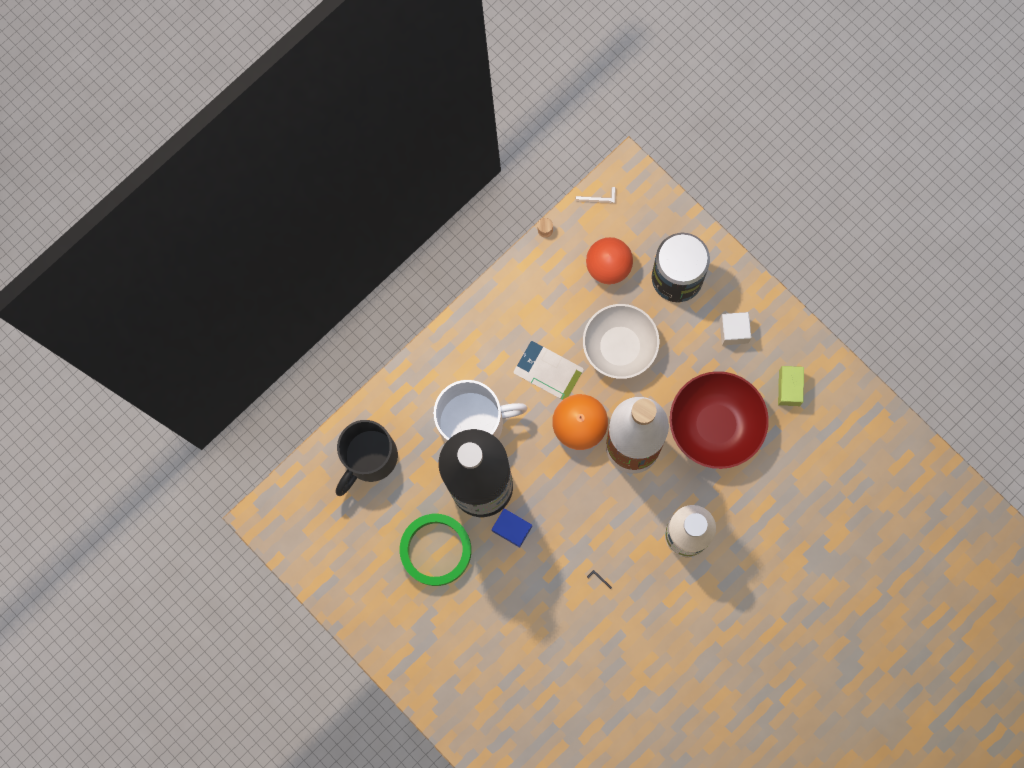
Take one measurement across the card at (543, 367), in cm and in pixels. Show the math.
Real size ~ 8.6 cm
Edges: (522, 356), (574, 385)
Size in the image = sqrt((574 - 522)**2 + (385 - 356)**2) = 60 px
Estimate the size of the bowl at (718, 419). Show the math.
Real size ~ 13.6 cm
Edges: (684, 385), (753, 454)
Size in the image = sqrt((753 - 684)**2 + (454 - 385)**2) = 98 px
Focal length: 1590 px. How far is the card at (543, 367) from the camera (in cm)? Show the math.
Depth = focal length * real size / size in the image = 1590 * 8.6 / 60 = 227.9 cm
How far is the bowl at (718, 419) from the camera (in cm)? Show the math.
Depth = focal length * real size / size in the image = 1590 * 13.6 / 98 = 220.7 cm
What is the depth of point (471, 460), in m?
1.93
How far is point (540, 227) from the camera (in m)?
2.28
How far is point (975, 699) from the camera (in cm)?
216.6
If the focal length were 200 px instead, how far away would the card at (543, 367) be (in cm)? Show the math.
Depth = focal length * real size / size in the image = 200 * 8.6 / 60 = 28.7 cm
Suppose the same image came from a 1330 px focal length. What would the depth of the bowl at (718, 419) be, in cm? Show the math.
Depth = focal length * real size / size in the image = 1330 * 13.6 / 98 = 184.6 cm
